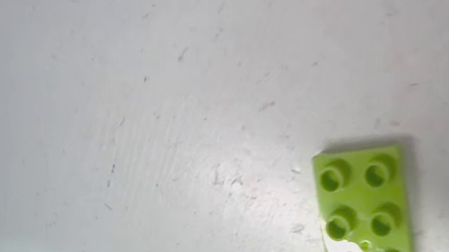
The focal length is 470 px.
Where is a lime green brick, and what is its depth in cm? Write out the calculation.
Pixel: (358, 178)
Endpoints: (325, 250), (411, 238)
Size in pixels = √((411 − 325)² + (250 − 238)²) = 87 px
Actual size ≈ 3.1 cm
Distance from the camera = focal length × actual size ÷ size in pixels = 470 × 3.1 ÷ 87 = 16.7 cm
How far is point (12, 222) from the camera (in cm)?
21.9
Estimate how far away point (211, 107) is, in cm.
18.1
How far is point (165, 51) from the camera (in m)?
0.183
